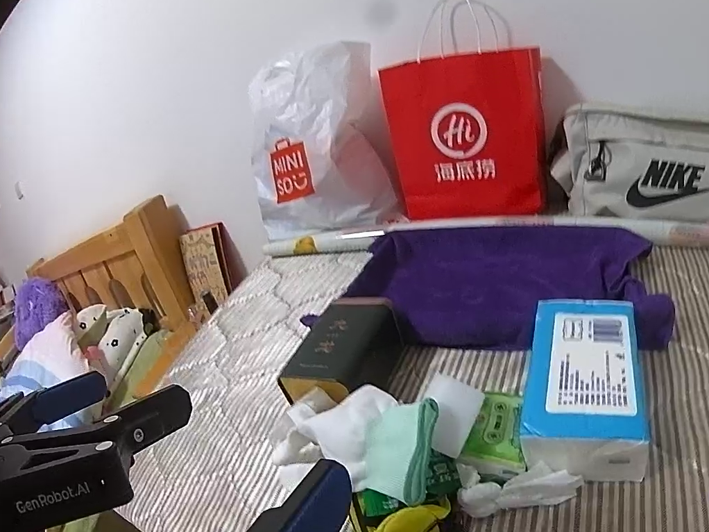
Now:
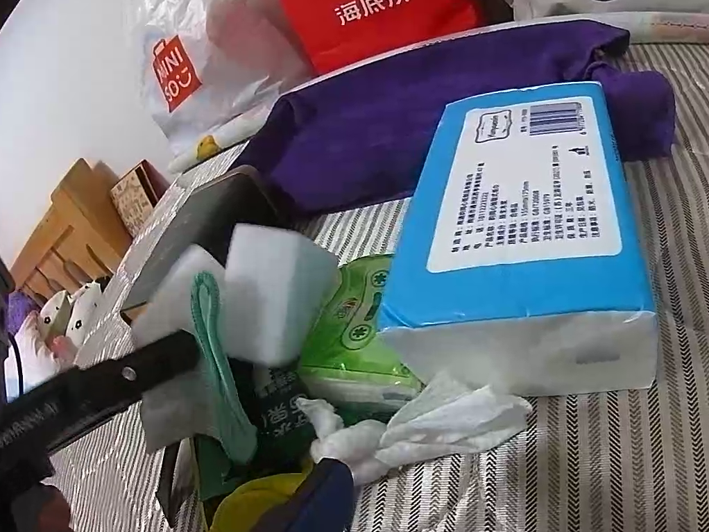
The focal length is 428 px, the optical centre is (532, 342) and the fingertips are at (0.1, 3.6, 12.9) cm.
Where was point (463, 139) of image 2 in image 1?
[555, 334]
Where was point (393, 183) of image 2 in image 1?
[490, 339]
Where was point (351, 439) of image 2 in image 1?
[483, 490]
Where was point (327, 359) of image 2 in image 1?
[476, 448]
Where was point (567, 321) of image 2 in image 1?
[609, 442]
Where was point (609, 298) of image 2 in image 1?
[629, 434]
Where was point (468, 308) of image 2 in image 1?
[567, 431]
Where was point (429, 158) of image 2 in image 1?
[535, 342]
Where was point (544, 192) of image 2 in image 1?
[602, 378]
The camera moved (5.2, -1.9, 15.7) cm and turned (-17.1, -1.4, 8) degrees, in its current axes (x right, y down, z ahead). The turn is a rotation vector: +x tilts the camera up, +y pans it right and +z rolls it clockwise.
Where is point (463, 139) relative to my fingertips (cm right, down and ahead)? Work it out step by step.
Match in image 1: (555, 334)
Lens distortion: too large to triangulate
Depth by eye: about 18.1 cm
Right of the camera: about -3.2 cm
Down from the camera: about -9.4 cm
From the fingertips = (right, down, depth) - fingertips = (-3.2, -9.4, 18.1) - (0.1, 3.6, 12.9) = (-3.3, -13.0, 5.2) cm
Between the fingers? no
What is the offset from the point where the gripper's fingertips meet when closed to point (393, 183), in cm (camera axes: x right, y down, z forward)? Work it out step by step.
Match in image 1: (490, 339)
Lens distortion: too large to triangulate
Depth by eye: about 25.5 cm
Right of the camera: about -9.0 cm
Down from the camera: about -10.4 cm
From the fingertips = (right, down, depth) - fingertips = (-9.0, -10.4, 25.5) - (0.1, 3.6, 12.9) = (-9.1, -14.0, 12.6) cm
Between the fingers? no
